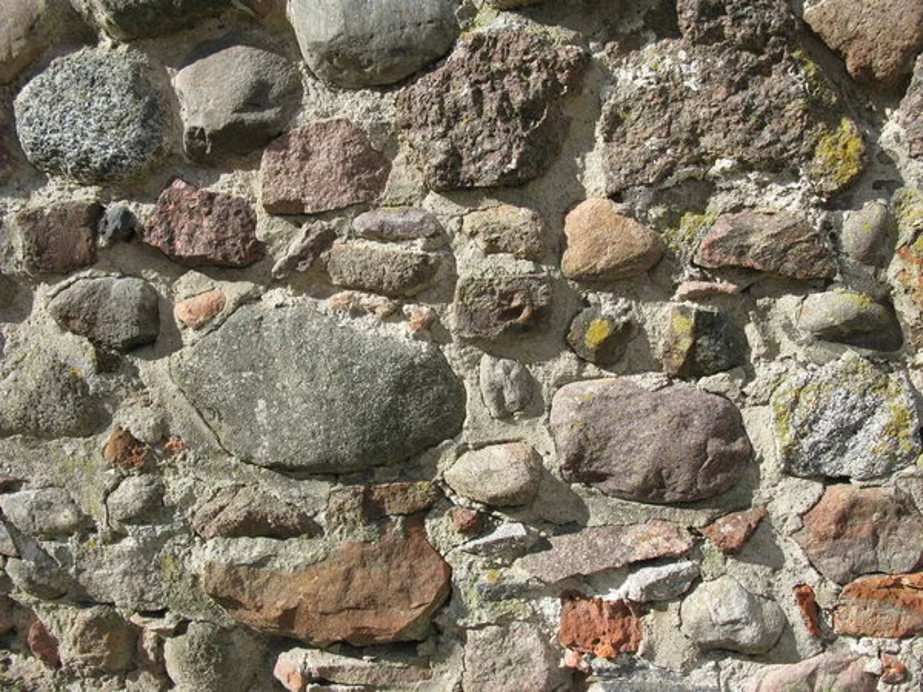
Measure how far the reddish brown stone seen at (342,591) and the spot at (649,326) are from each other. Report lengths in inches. Roughly 24.3 in.
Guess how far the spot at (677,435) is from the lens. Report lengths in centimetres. Estimated at 199.3 cm.
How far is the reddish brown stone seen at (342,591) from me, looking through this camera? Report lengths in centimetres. Roughly 207.9 cm from the viewpoint.
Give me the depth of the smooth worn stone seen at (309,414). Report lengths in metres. I'd estimate 2.069 m.
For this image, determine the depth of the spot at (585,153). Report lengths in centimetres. Approximately 204.9 cm.
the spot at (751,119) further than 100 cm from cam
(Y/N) Y
